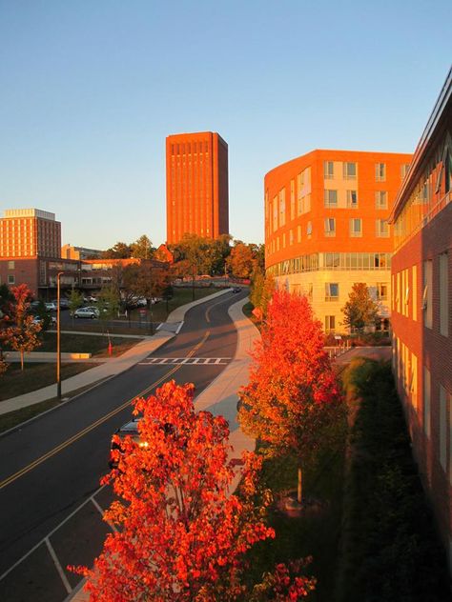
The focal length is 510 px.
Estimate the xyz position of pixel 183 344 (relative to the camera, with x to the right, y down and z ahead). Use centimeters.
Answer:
(-406, 415, 4922)

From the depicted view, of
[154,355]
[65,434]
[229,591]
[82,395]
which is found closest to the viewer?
[229,591]

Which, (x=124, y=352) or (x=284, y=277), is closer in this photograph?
(x=124, y=352)

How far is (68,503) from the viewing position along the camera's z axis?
14750 mm

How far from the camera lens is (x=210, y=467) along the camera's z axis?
285 inches

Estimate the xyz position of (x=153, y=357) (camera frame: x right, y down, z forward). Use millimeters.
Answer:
(-6074, 4724, 42812)

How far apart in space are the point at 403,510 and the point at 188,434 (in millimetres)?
7525

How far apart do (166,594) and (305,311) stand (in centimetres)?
2618

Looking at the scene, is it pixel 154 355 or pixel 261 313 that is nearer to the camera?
pixel 154 355

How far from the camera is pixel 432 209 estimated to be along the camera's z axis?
1407cm

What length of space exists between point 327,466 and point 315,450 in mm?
3618

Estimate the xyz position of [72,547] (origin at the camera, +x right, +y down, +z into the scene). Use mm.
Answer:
(-3684, 5933, 12375)

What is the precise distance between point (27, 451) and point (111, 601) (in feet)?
48.9

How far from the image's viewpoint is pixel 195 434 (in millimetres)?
7270

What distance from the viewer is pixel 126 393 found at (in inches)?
1157

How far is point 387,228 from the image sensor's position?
176ft

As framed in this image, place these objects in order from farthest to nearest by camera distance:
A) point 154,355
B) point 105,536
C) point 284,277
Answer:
point 284,277 > point 154,355 > point 105,536

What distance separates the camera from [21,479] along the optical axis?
16531 mm

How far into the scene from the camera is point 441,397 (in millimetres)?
11727

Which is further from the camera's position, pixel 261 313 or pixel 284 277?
pixel 284 277

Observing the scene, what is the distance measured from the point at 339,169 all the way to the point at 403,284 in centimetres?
3455

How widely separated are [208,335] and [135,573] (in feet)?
157

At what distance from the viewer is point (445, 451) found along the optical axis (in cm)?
1100
